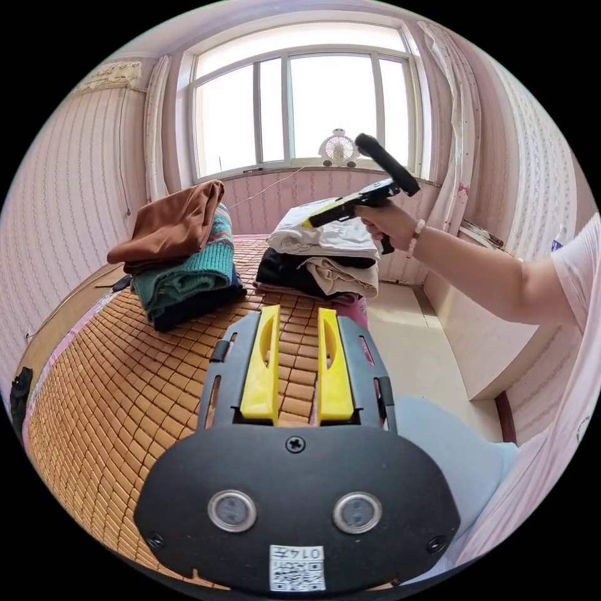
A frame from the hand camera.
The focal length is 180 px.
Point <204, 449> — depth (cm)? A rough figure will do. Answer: 4 cm
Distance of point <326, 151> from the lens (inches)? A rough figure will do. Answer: 42 in
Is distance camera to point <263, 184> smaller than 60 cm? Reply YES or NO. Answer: NO
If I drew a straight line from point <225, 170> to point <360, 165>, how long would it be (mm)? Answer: 1303 mm
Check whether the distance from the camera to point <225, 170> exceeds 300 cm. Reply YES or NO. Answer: NO
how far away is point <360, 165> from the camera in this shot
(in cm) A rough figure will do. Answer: 113 cm
